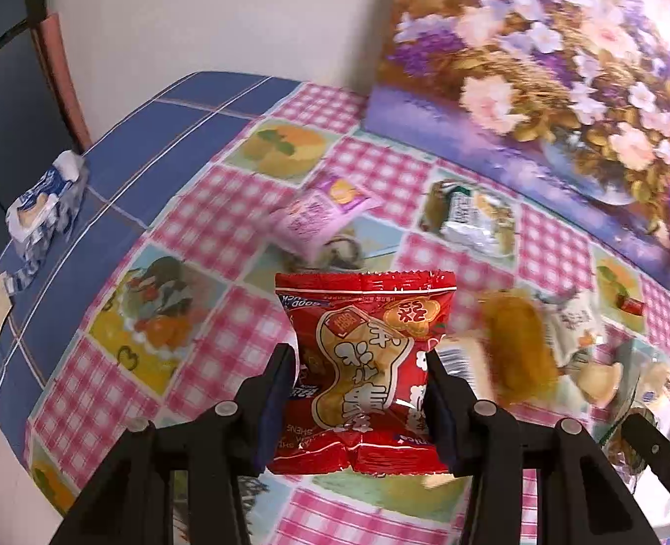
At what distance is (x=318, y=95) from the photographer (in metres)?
0.441

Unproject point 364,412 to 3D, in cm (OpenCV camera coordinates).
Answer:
(0.9, 4.5, 9.0)

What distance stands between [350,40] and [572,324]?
502mm

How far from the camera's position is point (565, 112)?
0.820ft

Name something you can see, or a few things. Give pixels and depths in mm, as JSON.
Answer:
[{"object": "red peanut snack packet", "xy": [366, 369], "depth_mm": 96}, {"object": "pink packet", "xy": [316, 215], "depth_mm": 260}]

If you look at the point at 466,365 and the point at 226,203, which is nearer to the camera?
the point at 466,365

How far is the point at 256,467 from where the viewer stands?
2.48 inches

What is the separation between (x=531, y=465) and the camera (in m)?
0.058

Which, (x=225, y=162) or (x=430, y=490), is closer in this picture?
(x=430, y=490)

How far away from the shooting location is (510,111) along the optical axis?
28.6cm

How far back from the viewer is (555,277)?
27.8 cm

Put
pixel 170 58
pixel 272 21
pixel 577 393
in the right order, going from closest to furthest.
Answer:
pixel 577 393 → pixel 272 21 → pixel 170 58

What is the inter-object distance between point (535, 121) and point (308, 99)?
342mm

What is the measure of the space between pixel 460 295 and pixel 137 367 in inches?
11.81

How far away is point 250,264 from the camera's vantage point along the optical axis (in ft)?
0.896

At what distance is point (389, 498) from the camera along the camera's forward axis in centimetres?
17.5

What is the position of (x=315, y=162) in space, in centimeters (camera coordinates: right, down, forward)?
(-2.4, -13.1, 34.8)

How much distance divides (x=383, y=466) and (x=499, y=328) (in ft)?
0.609
